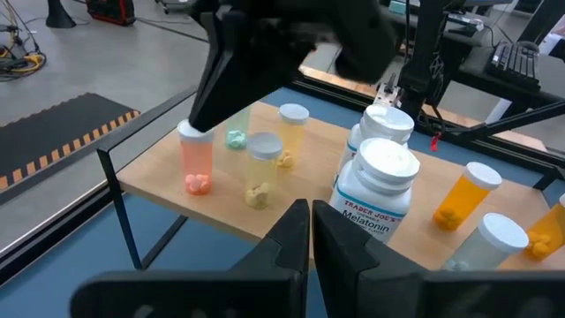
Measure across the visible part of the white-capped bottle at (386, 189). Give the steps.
Real span: about 4.9 cm
Edges: (347, 163), (409, 205)
Span in the image = sqrt((409 - 347)^2 + (205 - 163)^2) = 75 px
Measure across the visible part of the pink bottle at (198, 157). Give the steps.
Real span: about 2.4 cm
Edges: (182, 157), (212, 157)
Span in the image = 212 - 182 = 30 px
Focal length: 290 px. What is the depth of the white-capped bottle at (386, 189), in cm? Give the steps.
Distance = focal length * real span / span in the image = 290 * 4.9 / 75 = 18.9 cm
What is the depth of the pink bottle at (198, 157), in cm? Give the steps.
Distance = focal length * real span / span in the image = 290 * 2.4 / 30 = 23.2 cm
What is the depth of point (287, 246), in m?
0.068
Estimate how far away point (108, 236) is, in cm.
38.0
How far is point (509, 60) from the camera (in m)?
0.961
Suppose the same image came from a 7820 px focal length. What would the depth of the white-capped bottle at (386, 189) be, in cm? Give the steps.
Distance = focal length * real span / span in the image = 7820 * 4.9 / 75 = 510.9 cm
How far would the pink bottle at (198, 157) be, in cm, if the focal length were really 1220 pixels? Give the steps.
Distance = focal length * real span / span in the image = 1220 * 2.4 / 30 = 97.6 cm
